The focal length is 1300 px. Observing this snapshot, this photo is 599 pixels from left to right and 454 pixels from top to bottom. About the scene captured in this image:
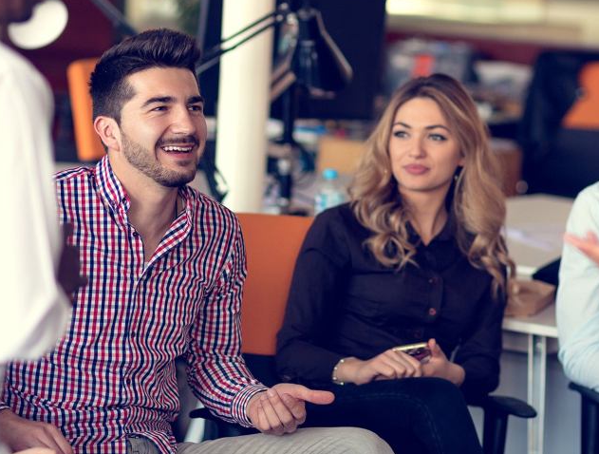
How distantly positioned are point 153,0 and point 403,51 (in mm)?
2431

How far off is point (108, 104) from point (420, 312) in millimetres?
892

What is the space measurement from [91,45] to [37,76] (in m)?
6.24

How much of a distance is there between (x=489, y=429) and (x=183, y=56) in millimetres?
1082

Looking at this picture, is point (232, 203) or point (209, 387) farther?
point (232, 203)

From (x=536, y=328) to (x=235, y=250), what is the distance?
801 millimetres

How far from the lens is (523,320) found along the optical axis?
10.3 ft

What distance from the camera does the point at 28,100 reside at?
1.60 m

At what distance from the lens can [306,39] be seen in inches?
137

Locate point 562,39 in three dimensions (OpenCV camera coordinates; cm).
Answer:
(195, -139, 957)

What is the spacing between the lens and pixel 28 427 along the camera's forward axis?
7.70 ft

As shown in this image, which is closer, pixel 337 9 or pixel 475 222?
pixel 475 222

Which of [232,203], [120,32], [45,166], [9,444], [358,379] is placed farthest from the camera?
[120,32]

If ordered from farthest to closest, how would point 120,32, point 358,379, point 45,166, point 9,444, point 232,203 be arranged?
point 120,32 > point 232,203 > point 358,379 > point 9,444 > point 45,166

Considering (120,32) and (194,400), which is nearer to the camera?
(194,400)

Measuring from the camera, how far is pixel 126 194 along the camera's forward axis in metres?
2.60

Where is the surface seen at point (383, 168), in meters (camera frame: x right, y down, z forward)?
(0.20, -0.14, 3.19)

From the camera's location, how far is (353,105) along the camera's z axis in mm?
4327

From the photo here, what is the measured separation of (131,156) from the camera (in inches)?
103

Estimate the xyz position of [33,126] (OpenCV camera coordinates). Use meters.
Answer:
(-0.33, -0.12, 1.61)

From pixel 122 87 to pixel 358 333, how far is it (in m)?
0.83

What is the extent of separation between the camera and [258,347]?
3077mm

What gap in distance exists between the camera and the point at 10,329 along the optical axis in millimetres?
1607
